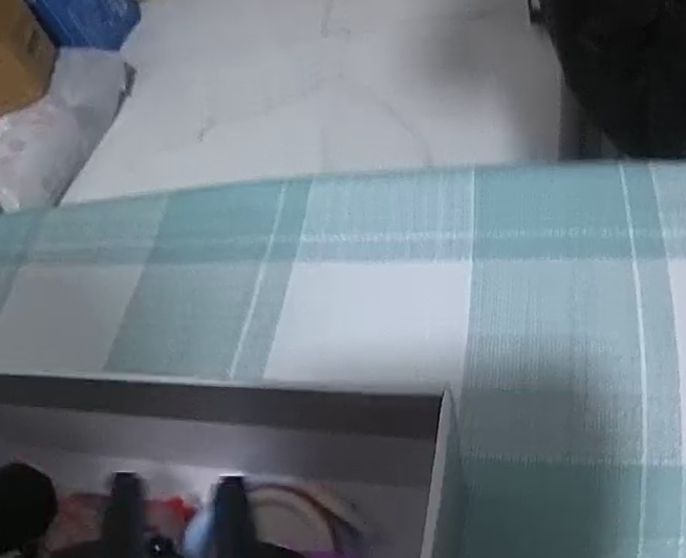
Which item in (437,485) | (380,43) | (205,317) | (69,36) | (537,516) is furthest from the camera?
(69,36)

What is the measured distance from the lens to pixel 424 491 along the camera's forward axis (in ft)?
0.601

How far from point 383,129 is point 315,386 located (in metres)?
0.818

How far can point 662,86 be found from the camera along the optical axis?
1.144 ft

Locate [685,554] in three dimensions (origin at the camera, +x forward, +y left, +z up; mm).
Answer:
(155, -103, -73)

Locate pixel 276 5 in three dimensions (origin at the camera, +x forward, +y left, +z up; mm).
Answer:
(1215, 109, 547)

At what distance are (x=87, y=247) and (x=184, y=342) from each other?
0.284 feet

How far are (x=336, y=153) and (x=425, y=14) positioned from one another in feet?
1.212

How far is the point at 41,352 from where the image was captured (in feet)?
0.849

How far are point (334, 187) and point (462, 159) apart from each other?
0.616 m

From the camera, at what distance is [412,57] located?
1.011 metres

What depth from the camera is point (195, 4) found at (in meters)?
1.311

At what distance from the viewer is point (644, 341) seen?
0.650 feet

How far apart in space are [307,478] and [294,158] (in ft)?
2.563

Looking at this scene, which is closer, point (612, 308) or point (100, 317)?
point (612, 308)

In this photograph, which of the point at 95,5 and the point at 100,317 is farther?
the point at 95,5

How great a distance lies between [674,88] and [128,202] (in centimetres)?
32.0

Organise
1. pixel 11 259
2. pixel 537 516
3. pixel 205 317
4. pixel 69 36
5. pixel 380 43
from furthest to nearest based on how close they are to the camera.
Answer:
pixel 69 36 → pixel 380 43 → pixel 11 259 → pixel 205 317 → pixel 537 516

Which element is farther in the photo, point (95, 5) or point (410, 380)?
point (95, 5)

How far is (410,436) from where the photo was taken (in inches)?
6.24

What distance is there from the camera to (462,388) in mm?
207

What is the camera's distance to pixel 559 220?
0.236 metres

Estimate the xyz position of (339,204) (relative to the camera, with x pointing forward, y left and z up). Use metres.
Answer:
(0.268, 0.001, 0.031)
